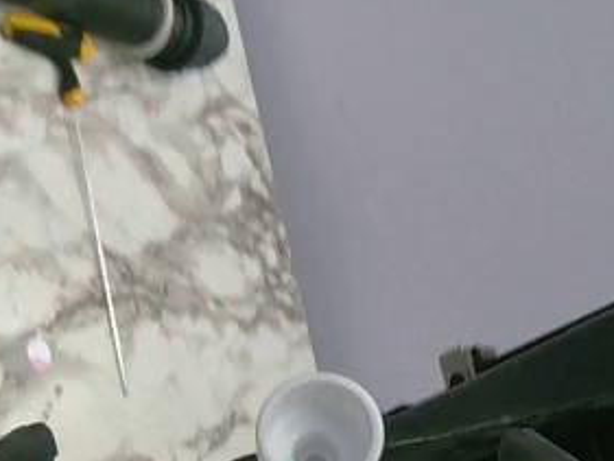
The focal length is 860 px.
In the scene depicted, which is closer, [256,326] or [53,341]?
[53,341]

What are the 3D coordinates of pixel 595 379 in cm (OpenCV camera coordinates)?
(6.2, 3.2, 18.0)

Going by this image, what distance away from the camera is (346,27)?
0.885 meters

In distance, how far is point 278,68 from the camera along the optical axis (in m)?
0.918

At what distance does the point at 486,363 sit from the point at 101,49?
0.504m

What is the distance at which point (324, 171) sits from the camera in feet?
2.939

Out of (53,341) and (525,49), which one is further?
(525,49)

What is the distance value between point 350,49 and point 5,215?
0.452 meters

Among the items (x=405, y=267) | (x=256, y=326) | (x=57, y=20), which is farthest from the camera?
(x=405, y=267)

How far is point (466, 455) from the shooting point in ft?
0.616

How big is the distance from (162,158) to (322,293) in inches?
10.27

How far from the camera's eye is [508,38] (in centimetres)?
81.5

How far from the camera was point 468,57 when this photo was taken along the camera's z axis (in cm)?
83.0

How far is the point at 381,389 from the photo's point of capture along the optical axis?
0.871 metres

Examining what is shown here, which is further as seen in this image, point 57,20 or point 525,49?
point 525,49

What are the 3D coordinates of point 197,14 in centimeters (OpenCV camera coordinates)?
(-8.4, -16.4, 68.3)

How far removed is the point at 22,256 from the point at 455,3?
19.34 inches

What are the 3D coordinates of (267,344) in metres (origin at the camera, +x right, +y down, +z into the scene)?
(-0.037, 0.106, 0.791)

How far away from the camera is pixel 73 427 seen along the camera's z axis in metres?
0.536

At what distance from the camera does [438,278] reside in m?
0.845

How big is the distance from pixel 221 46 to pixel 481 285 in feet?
1.077

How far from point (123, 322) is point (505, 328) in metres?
0.383

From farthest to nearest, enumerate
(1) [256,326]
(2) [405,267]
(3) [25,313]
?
(2) [405,267]
(1) [256,326]
(3) [25,313]
